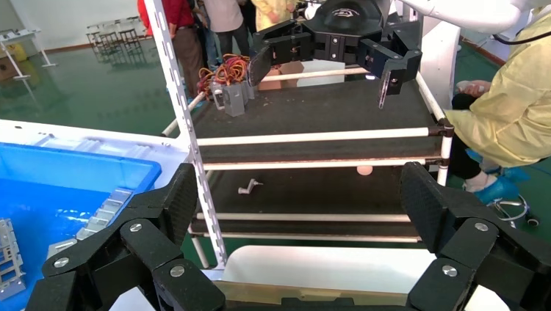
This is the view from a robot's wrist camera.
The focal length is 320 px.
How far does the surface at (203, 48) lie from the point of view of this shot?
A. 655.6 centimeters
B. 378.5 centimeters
B
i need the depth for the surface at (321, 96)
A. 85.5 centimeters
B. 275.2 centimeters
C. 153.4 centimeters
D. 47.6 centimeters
C
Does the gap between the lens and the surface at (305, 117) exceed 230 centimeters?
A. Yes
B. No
B
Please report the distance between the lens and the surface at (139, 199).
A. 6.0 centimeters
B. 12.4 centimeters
B
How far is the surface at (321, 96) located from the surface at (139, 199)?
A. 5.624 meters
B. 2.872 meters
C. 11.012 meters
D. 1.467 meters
D
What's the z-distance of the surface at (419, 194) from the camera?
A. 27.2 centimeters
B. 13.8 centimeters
B
